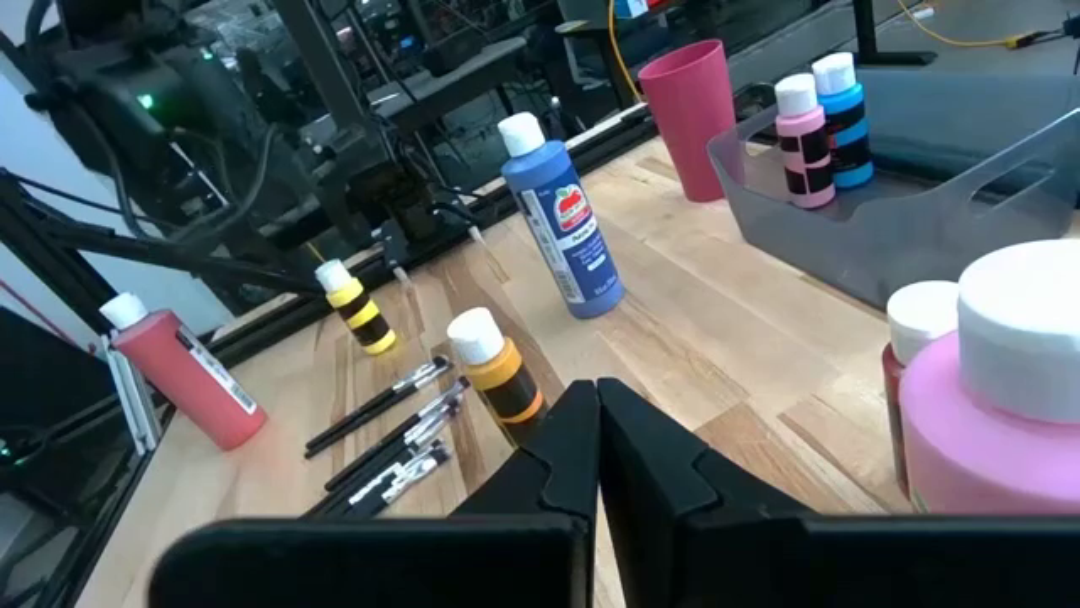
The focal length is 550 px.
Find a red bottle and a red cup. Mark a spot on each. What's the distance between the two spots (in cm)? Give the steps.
Red bottle: at (162, 348), depth ≈ 46.0 cm
Red cup: at (684, 78), depth ≈ 46.1 cm
Gap across the image ≈ 49.8 cm
Depth gap = 46.1 - 46.0 = 0.1 cm
Distance = sqrt(gap across the image^2 + depth gap^2) = sqrt(49.8^2 + 0.1^2) = 49.8 cm
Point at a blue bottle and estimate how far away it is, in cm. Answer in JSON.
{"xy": [537, 169], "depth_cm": 38.4}
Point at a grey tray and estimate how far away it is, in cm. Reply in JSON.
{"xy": [972, 188], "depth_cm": 26.9}
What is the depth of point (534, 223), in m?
0.413
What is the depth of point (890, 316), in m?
0.193
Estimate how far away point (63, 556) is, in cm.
46.3
